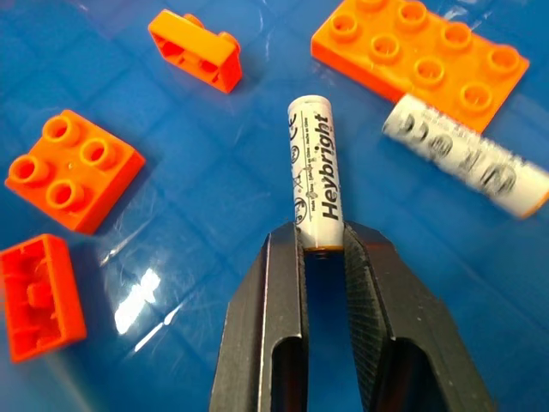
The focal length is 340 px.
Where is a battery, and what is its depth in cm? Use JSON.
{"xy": [315, 175], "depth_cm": 10.3}
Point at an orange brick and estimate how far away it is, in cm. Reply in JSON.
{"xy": [393, 46], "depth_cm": 12.0}
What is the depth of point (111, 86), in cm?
13.9
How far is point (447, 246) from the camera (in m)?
0.11
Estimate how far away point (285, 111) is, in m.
0.13
